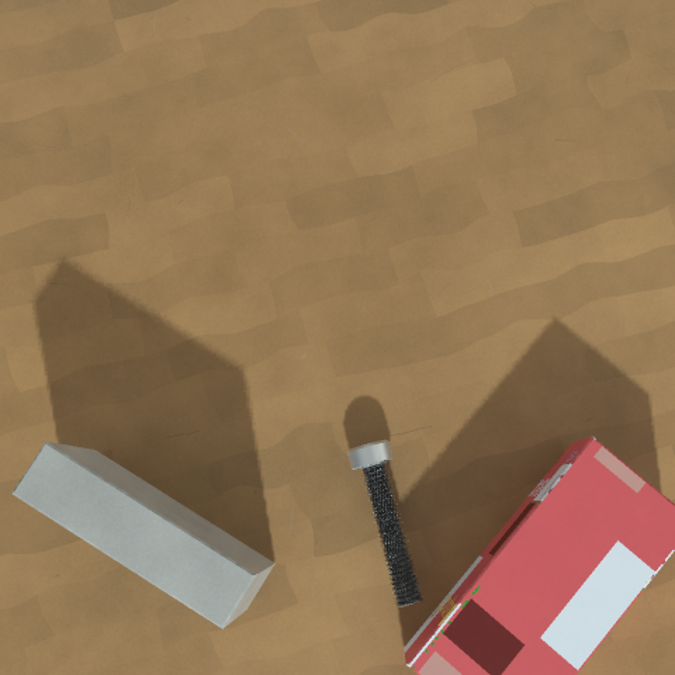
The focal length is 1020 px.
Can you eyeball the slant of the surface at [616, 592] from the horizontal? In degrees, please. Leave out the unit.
0
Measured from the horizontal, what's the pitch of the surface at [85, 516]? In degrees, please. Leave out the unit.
0
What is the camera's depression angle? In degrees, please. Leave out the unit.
81
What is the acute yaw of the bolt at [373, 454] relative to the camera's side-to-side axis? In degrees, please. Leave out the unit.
75
